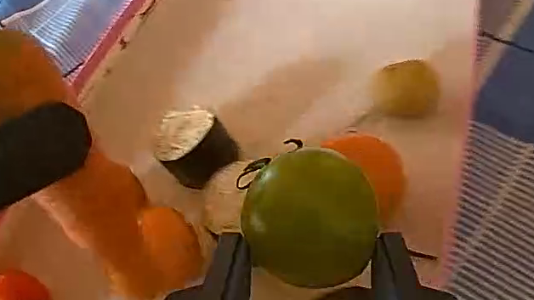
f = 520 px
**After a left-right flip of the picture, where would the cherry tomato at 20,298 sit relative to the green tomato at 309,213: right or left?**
right

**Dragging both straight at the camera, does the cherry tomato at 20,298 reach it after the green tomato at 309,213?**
yes

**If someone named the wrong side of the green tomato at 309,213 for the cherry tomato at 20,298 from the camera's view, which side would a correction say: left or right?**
left

